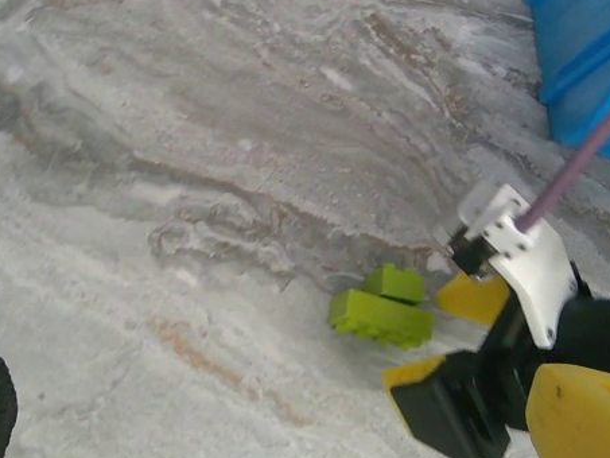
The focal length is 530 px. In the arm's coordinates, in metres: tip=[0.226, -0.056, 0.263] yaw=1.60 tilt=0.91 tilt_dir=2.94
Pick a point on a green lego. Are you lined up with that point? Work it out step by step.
Green lego: at (361, 314)
Where the gripper would land if it went straight down: (147, 426)
Error right in the image ~ 0.132 m
Error up in the image ~ 0.068 m
Image right, in the arm's axes = (cos(yaw), sin(yaw)) = (cos(1.60), sin(1.60)) = (-0.029, 1.000)
Image up, in the arm's axes = (-sin(yaw), cos(yaw)) = (-1.000, -0.029)
Move = error right * image right + error up * image up = 0.132 * (-0.029, 1.000) + 0.068 * (-1.000, -0.029) = (-0.072, 0.130) m
Goal = tip + move = (0.226, -0.056) + (-0.072, 0.130) = (0.154, 0.074) m
Distance to move = sqrt((-0.072)**2 + 0.130**2) = 0.149 m
Lined up (within 0.02 m)? 0.149 >= 0.02, so no
